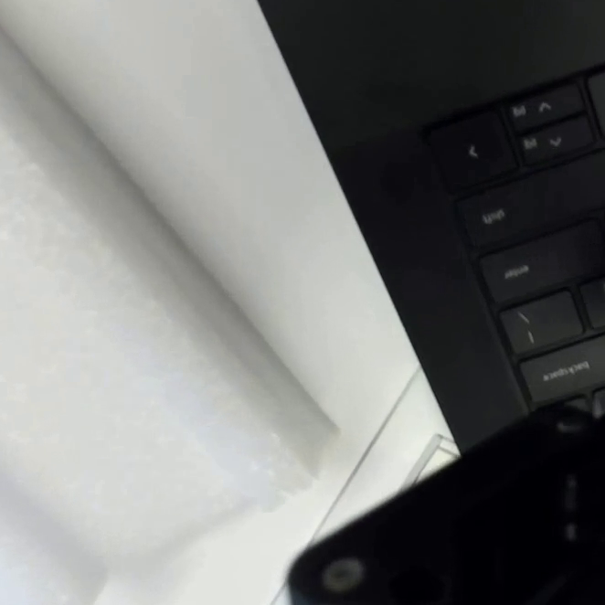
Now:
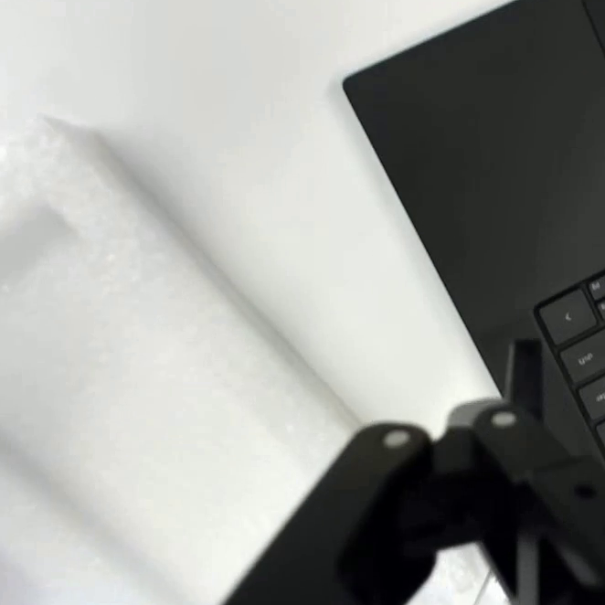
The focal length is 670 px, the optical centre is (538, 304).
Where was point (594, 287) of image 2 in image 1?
[517, 112]
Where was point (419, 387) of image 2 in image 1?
[261, 220]
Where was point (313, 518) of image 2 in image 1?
on the gripper
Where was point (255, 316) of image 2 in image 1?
[21, 82]
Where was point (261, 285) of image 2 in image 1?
[30, 38]
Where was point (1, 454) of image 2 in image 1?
out of view
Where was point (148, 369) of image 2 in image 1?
out of view
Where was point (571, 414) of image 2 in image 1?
[467, 290]
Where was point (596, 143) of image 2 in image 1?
out of view
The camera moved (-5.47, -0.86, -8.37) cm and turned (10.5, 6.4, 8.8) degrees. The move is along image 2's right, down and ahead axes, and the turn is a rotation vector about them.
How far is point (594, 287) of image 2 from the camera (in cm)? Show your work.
Match in image 1: (517, 112)
Lens distortion: small
With the camera's turn undone = (517, 112) rotated by (-10.5, -6.4, -8.8) degrees = (424, 249)
Shift in x = 424 - 594 = -170 px
Pixels from centre = 424 - 538 = -114 px
Depth = (focal length * move right - pixels from centre * move ahead) / shift = (670 * (-5.47) - (-114) * (-8.37)) / (-170) = (-3664.9 - 954.18) / (-170) = -4619.08 / (-170) = 27.2 cm
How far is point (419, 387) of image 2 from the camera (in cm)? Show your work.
Match in image 1: (261, 220)
Lens distortion: small
With the camera's turn undone = (261, 220) rotated by (-10.5, -6.4, -8.8) degrees = (168, 393)
Shift in x = 168 - 419 = -251 px
Pixels from centre = 168 - 538 = -370 px
Depth = (focal length * move right - pixels from centre * move ahead) / shift = (670 * (-5.47) - (-370) * (-8.37)) / (-251) = (-3664.9 - 3096.9) / (-251) = -6761.8 / (-251) = 26.9 cm
